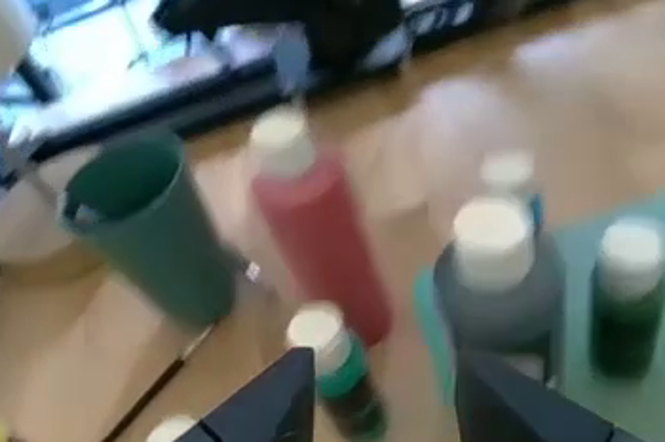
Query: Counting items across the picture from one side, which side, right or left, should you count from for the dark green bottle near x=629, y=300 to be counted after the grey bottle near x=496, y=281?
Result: left
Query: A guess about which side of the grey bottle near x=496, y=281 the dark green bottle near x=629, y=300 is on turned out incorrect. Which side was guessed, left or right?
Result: left
